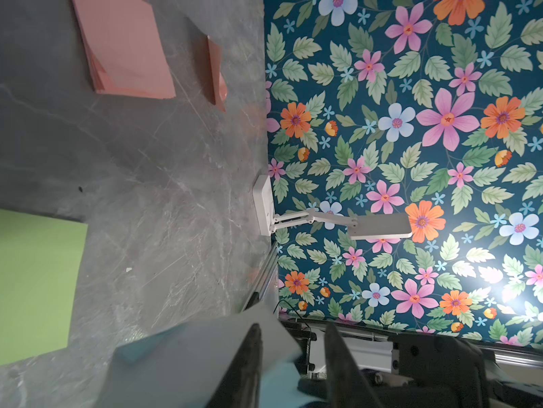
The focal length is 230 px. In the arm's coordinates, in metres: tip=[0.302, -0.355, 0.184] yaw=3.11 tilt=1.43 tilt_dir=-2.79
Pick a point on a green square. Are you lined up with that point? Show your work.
Green square: pixel (33, 247)
Spot straight below the gripper: (297, 334)
Error right in the image: about 0.016 m (as if seen from straight overhead; perspective puts the point's pixel left of the landing spot)
Error up in the image: about 0.026 m
Image right, in the arm's axes = (cos(yaw), sin(yaw)) = (cos(3.11), sin(3.11)) = (-1.000, 0.032)
Image up, in the arm's axes = (-sin(yaw), cos(yaw)) = (-0.032, -1.000)
Move = error right * image right + error up * image up = 0.016 * (-1.000, 0.032) + 0.026 * (-0.032, -1.000) = (-0.017, -0.025) m
Target = tip + move = (0.302, -0.355) + (-0.017, -0.025) = (0.285, -0.380) m
Length of the move = sqrt((-0.017)^2 + (-0.025)^2) = 0.030 m
Lined up (within 0.02 m)? 0.030 >= 0.02, so no
